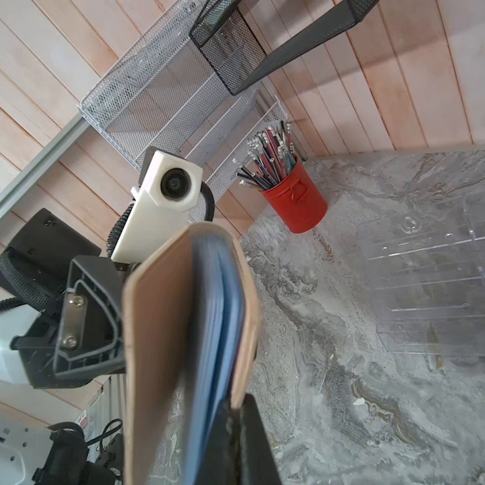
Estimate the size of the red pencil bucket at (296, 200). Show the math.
Physical size ≈ 11.0 cm
Edge pixels: (283, 180), (317, 224)
Apparent size = √((317 − 283)² + (224 − 180)²) = 56 px
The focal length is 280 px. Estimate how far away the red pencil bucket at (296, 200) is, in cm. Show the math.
Depth = focal length × physical size / apparent size = 280 × 11.0 / 56 = 55.0 cm
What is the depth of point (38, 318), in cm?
25.2
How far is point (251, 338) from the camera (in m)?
0.09
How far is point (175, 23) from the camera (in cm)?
53.8
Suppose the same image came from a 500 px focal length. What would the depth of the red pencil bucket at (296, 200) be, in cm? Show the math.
Depth = focal length × physical size / apparent size = 500 × 11.0 / 56 = 98.2 cm
